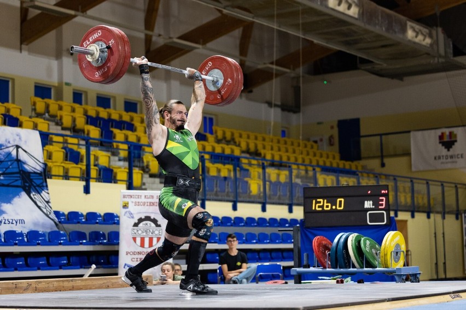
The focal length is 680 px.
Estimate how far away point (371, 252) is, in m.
7.371
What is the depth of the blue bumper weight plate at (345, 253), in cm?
728.1
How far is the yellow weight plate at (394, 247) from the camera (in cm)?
722.7
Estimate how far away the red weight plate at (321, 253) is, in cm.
786.7
